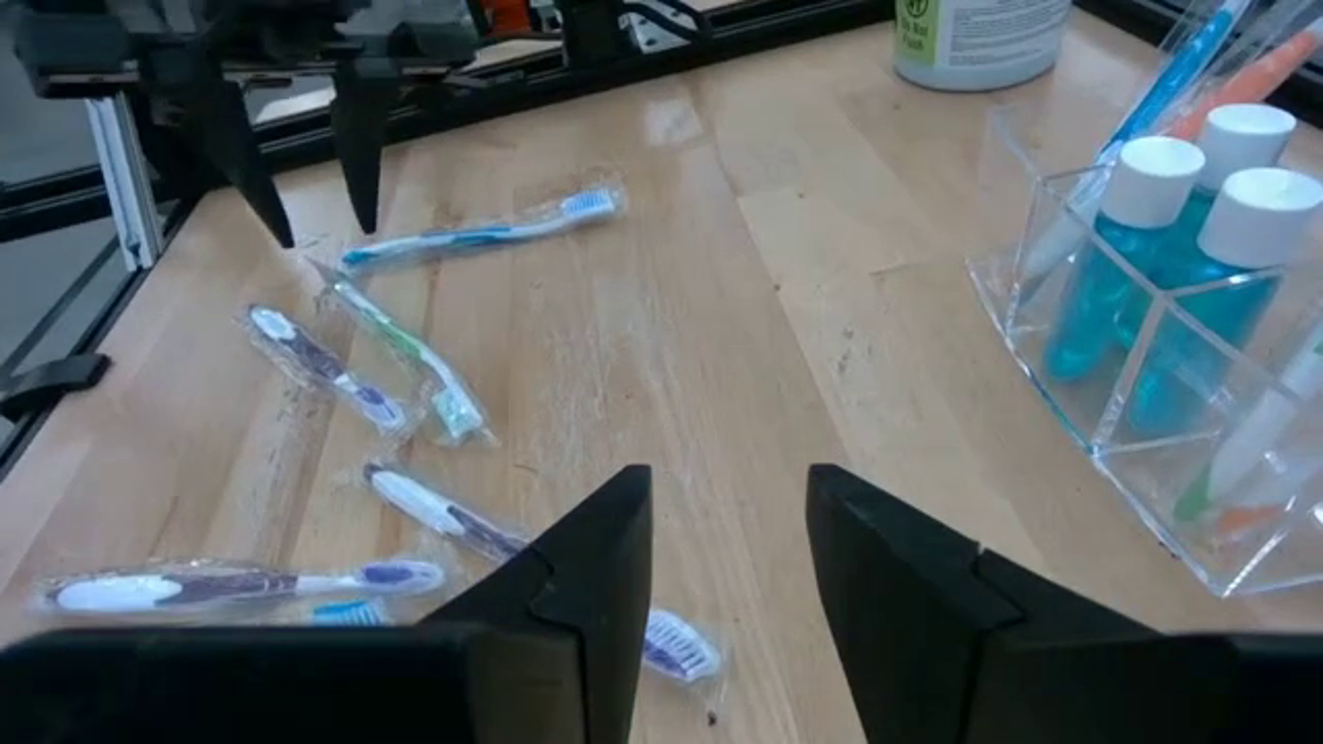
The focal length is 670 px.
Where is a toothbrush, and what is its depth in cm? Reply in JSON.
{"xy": [594, 205], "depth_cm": 41.1}
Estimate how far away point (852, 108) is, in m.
0.46
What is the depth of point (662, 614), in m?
0.22
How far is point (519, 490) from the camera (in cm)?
28.4
